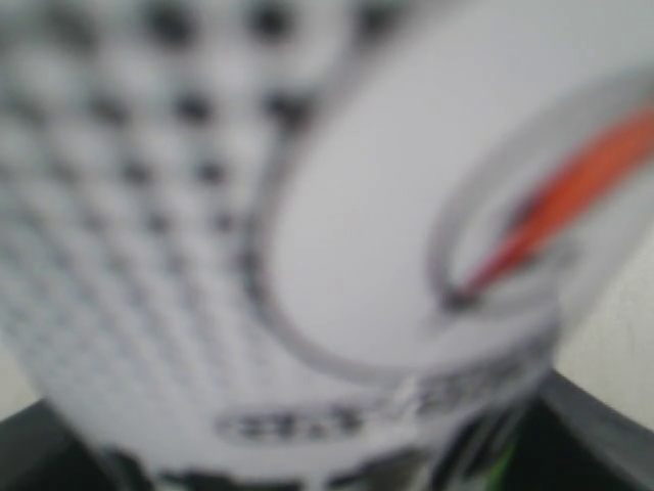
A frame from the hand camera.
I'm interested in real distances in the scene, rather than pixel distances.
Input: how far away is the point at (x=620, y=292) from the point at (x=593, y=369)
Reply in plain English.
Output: The point at (x=593, y=369) and the point at (x=620, y=292) are 2.9 centimetres apart.
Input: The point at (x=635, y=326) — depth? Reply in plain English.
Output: The point at (x=635, y=326) appears at a camera distance of 14.9 centimetres.
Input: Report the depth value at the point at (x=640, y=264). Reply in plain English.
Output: The image puts the point at (x=640, y=264) at a depth of 16.1 centimetres.
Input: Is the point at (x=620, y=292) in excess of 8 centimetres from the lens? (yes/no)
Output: yes
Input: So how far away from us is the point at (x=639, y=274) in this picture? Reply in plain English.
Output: The estimated depth of the point at (x=639, y=274) from the camera is 15.9 centimetres.
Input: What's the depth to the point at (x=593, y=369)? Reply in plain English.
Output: From the lens, the point at (x=593, y=369) is about 14.2 centimetres away.
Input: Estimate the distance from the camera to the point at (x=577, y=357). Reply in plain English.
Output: The point at (x=577, y=357) has a depth from the camera of 14.5 centimetres.
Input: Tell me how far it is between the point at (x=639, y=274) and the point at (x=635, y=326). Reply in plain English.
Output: Straight-line distance, the point at (x=639, y=274) to the point at (x=635, y=326): 1.9 centimetres.
